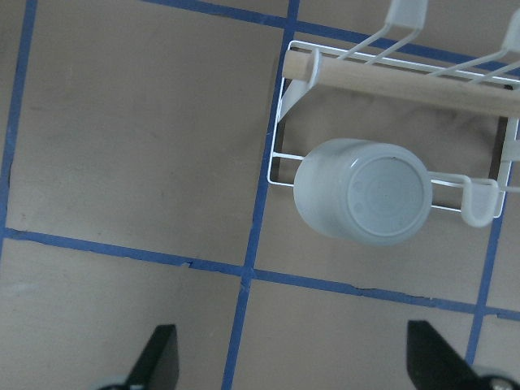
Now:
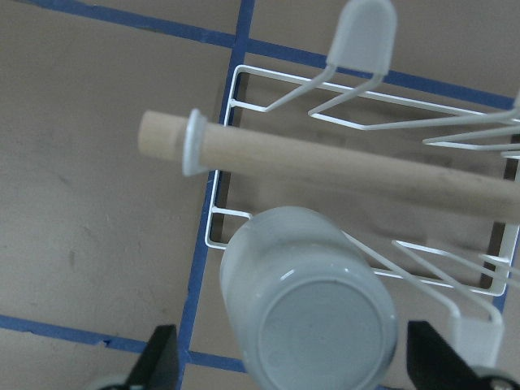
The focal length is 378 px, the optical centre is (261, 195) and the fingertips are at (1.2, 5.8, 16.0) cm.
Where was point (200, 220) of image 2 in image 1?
[261, 165]
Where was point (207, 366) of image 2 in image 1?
[268, 281]
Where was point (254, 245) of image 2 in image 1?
[331, 153]
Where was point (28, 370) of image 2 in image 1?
[126, 288]
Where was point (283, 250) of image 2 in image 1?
[356, 146]
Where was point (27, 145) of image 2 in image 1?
[125, 109]
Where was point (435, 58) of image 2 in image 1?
[441, 32]
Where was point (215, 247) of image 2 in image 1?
[275, 183]
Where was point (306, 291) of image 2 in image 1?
[376, 164]
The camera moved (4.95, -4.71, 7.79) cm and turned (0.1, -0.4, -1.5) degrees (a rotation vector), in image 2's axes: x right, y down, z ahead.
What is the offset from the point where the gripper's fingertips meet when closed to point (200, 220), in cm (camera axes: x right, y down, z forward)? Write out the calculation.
In image 1: (261, 165)
Lens distortion: small
With the camera's turn undone = (261, 165) rotated by (-0.1, 0.4, 1.5) degrees = (264, 166)
Shift in x = 264 - 200 = 64 px
Pixels from centre = 264 - 261 = 3 px
Depth = (focal length · move right - pixels from centre · move ahead) / shift = (378 · 4.95 - 3 · 7.79) / 64 = (1871.1 - 23.37) / 64 = 1847.73 / 64 = 28.9 cm
Right of the camera = (x - centre x) · depth / focal length = (200 - 261) · 28.9 / 378 = -4.7 cm
Down from the camera = (y - centre y) · depth / focal length = (220 - 195) · 28.9 / 378 = 1.9 cm
Offset = (right, down, depth) - fingertips = (-4.7, 1.9, 28.9) - (1.2, 5.8, 16.0) = (-5.9, -3.9, 12.9) cm
Would the fingertips close on that exact spot? no
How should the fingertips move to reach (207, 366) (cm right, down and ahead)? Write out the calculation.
In image 1: (268, 281)
Lens distortion: small
With the camera's turn undone = (268, 281) rotated by (-0.1, 0.4, 1.5) degrees = (268, 282)
Shift in y = 282 - 366 = -84 px
Pixels from centre = 282 - 195 = 87 px
Depth = (focal length · move down - pixels from centre · move ahead) / shift = (378 · (-4.71) - 87 · 7.79) / (-84) = (-1780.38 - 677.73) / (-84) = -2458.11 / (-84) = 29.3 cm
Right of the camera = (x - centre x) · depth / focal length = (207 - 261) · 29.3 / 378 = -4.2 cm
Down from the camera = (y - centre y) · depth / focal length = (366 - 195) · 29.3 / 378 = 13.3 cm
Offset = (right, down, depth) - fingertips = (-4.2, 13.3, 29.3) - (1.2, 5.8, 16.0) = (-5.4, 7.5, 13.3) cm
Would the fingertips close on that exact spot? no
